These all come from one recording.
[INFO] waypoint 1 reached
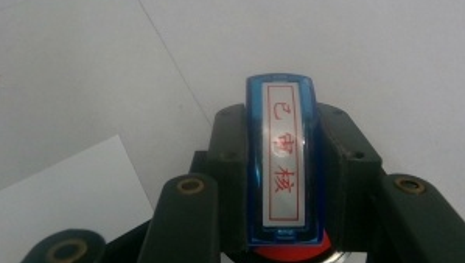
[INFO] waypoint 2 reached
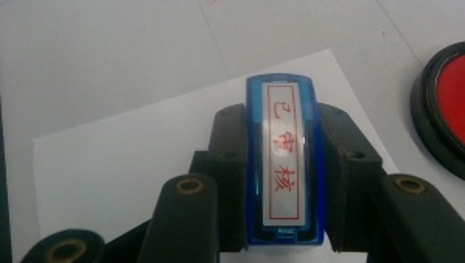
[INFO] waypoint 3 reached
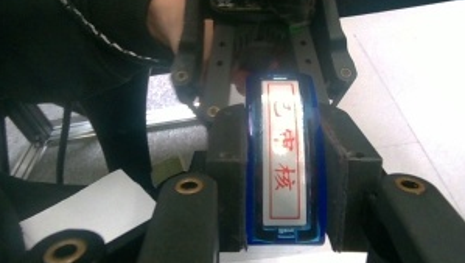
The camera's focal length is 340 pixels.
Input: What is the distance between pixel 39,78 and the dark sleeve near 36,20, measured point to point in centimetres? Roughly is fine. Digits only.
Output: 5
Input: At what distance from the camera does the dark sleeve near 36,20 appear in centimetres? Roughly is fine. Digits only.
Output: 27
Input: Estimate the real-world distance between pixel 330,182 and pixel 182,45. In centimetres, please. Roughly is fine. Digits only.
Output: 10
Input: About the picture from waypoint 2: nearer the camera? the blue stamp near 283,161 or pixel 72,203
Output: blue stamp near 283,161
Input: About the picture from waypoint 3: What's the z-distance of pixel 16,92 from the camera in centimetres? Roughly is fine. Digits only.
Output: 30
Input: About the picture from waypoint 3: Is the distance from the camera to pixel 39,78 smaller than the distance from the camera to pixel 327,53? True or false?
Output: false
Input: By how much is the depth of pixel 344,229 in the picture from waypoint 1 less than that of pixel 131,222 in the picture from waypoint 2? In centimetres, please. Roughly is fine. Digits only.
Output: 7
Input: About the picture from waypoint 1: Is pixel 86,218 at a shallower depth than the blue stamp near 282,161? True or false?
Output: false
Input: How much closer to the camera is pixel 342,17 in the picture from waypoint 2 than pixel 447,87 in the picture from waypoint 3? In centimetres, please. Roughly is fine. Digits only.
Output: 17
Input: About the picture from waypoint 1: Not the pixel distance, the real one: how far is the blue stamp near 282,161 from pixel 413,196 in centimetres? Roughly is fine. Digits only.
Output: 3
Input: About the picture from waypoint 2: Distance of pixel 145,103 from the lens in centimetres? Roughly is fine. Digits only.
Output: 16
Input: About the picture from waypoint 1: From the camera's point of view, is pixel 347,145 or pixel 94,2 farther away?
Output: pixel 94,2
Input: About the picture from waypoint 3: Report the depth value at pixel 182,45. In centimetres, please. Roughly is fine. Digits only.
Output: 15
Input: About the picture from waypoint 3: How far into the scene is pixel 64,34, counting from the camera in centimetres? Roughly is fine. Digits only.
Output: 27
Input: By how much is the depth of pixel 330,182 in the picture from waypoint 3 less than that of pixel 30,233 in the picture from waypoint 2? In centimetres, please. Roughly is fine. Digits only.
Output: 7
